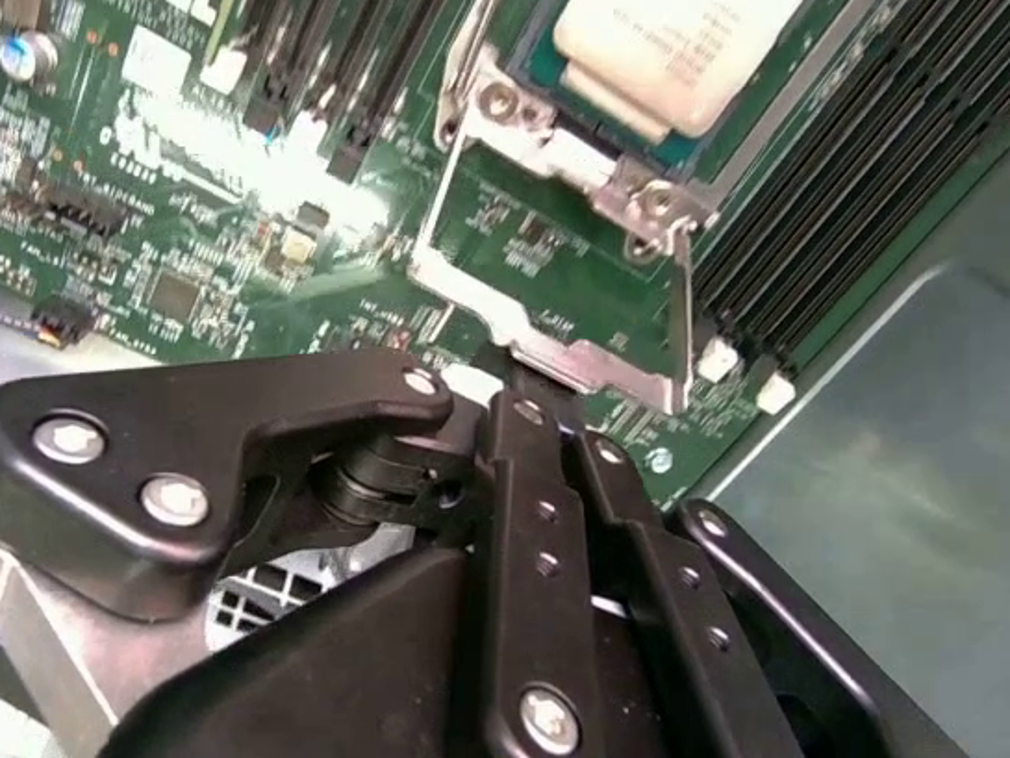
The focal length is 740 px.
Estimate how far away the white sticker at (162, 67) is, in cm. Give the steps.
Actual size: about 1.3 cm
Edge pixels: (129, 51), (183, 78)
Apparent size = sqrt((183 - 129)^2 + (78 - 51)^2) = 60 px
Distance from the camera = focal length * actual size / apparent size = 740 * 1.3 / 60 = 16.0 cm
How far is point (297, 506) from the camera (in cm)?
11.3
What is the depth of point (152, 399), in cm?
8.4
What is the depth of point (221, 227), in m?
0.186
